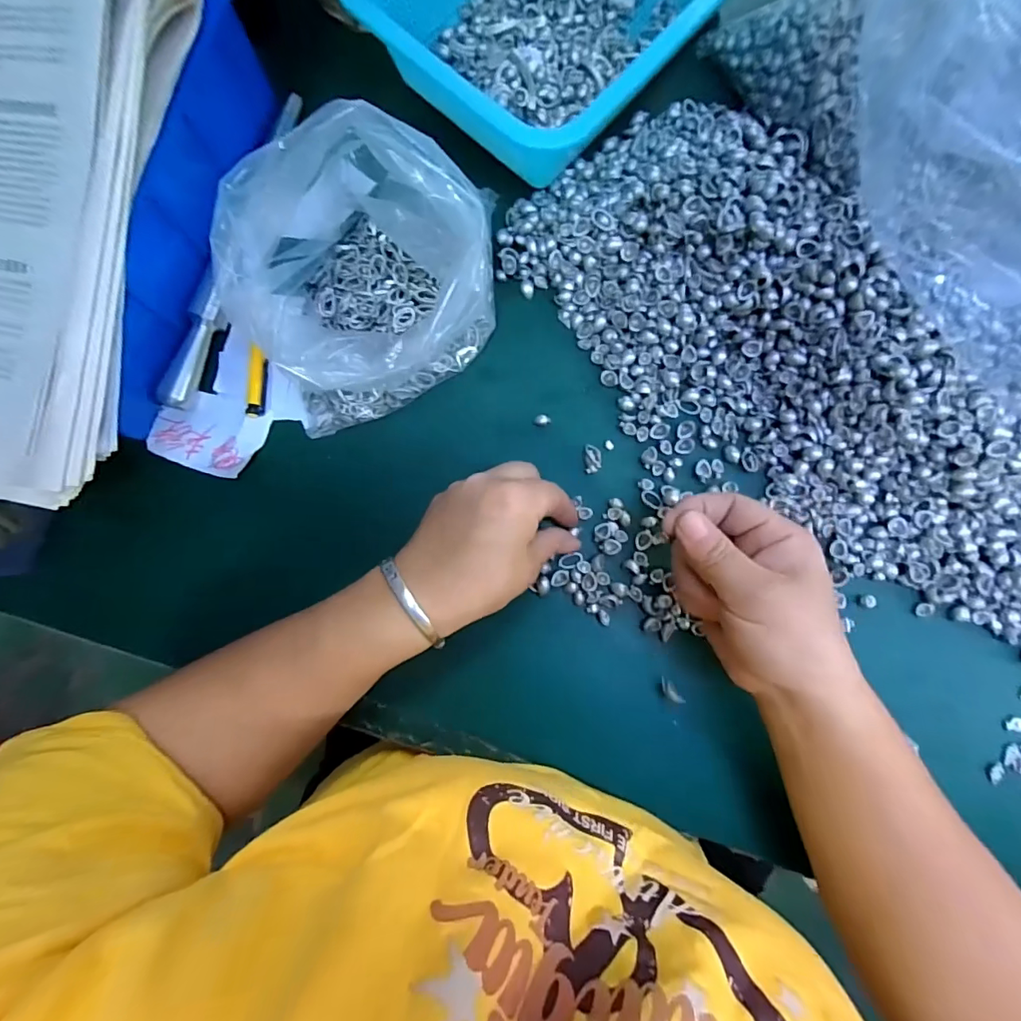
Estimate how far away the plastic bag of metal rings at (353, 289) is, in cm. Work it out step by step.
Edges: (278, 138), (438, 385)
Real span ~ 17.6 cm
Span in pixels = sqrt((438 - 278)**2 + (385 - 138)**2) = 294 px
Focal length ~ 500 px
Depth = focal length * real span / span in pixels = 500 * 17.6 / 294 = 29.9 cm
